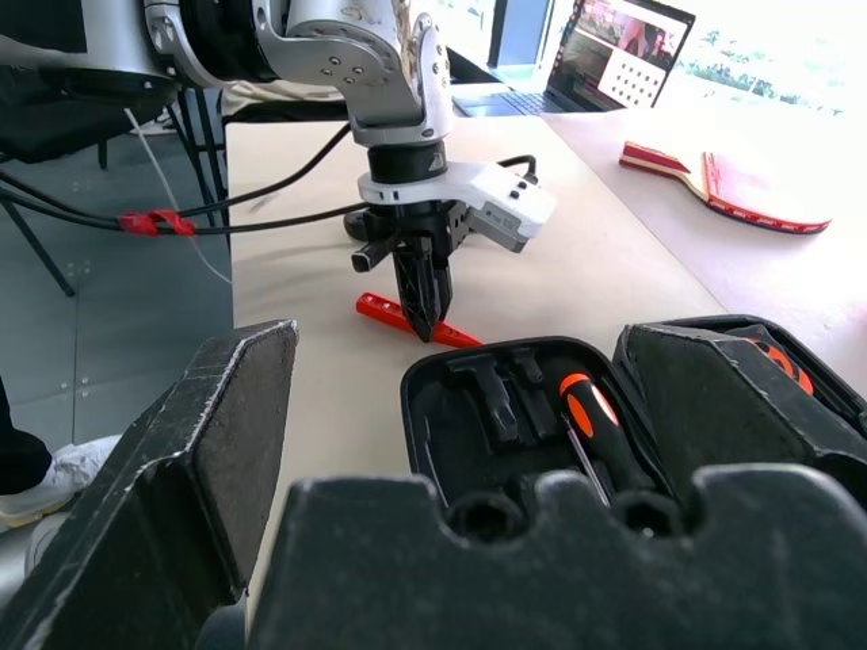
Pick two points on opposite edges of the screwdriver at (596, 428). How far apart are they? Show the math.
Actual size: about 2.5 cm
Edge pixels: (580, 439), (617, 416)
Size in the image = sqrt((617 - 580)^2 + (439 - 416)^2) = 44 px
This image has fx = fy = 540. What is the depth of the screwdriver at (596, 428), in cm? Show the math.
Distance from the camera = focal length * actual size / size in the image = 540 * 2.5 / 44 = 30.7 cm
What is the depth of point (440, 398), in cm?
32.3
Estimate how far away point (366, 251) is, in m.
0.33
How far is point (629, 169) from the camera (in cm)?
56.4
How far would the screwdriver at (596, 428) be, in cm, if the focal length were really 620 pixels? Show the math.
Distance from the camera = focal length * actual size / size in the image = 620 * 2.5 / 44 = 35.2 cm
